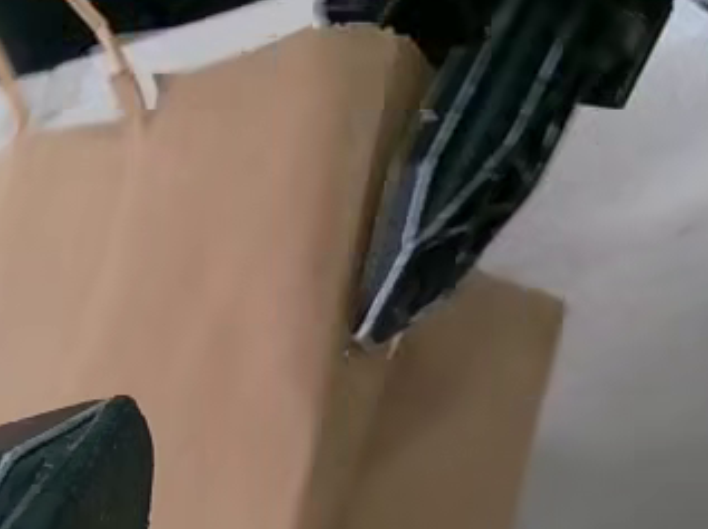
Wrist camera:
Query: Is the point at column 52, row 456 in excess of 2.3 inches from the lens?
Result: yes
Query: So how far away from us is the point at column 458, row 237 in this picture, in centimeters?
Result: ~15.8 centimeters
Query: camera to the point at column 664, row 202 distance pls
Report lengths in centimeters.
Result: ~33.8 centimeters
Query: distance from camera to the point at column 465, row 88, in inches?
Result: ~6.5 inches
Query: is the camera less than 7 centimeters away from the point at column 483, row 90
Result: no
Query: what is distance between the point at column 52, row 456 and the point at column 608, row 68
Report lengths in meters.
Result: ~0.145 meters
